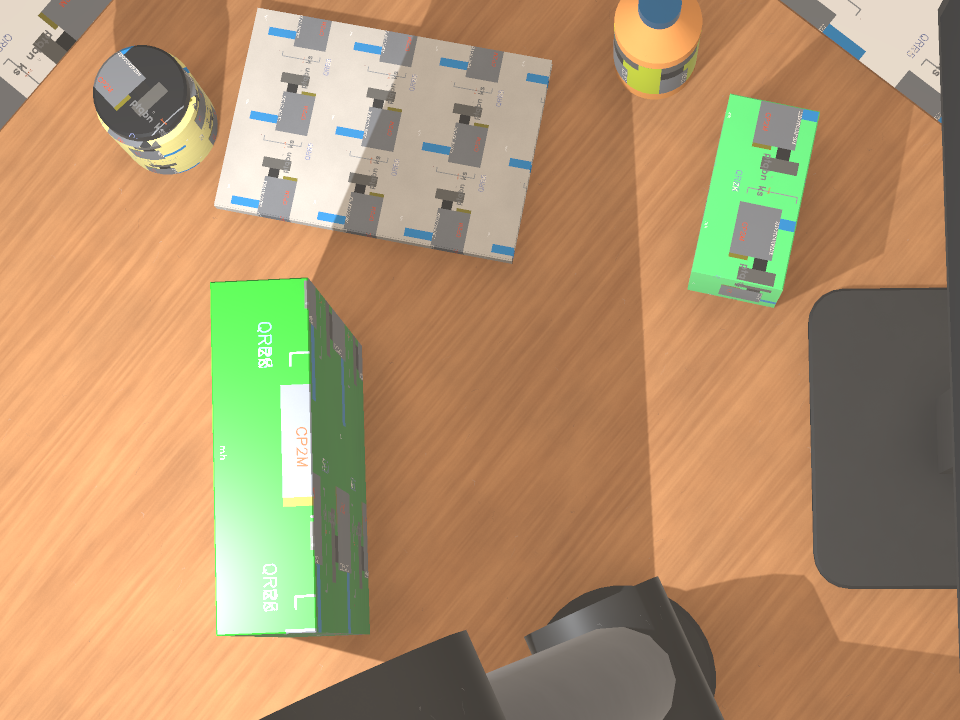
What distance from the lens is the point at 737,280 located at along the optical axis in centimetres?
141.9

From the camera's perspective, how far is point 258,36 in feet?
5.02

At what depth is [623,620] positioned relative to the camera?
1.32m

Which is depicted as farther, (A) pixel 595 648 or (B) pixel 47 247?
(B) pixel 47 247

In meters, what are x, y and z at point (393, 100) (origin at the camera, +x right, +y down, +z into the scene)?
(-0.065, -0.196, 1.518)

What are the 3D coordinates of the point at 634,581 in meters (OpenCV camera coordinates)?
(0.113, 0.162, 1.468)

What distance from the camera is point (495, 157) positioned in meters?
1.51

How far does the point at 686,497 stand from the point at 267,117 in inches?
16.75

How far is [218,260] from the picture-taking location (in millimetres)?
1520

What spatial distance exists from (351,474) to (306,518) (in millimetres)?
201

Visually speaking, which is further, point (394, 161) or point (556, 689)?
point (394, 161)

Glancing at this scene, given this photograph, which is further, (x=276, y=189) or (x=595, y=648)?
(x=276, y=189)

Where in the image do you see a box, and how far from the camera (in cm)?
(287, 463), 120.7 cm

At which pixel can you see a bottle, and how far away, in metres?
[656, 45], 1.412 metres

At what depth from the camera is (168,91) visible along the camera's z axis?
1.43m

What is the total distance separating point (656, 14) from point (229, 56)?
35.0cm

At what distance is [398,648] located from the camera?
1471mm

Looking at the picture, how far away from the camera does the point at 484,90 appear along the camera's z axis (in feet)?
4.97

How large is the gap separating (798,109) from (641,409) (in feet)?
0.81
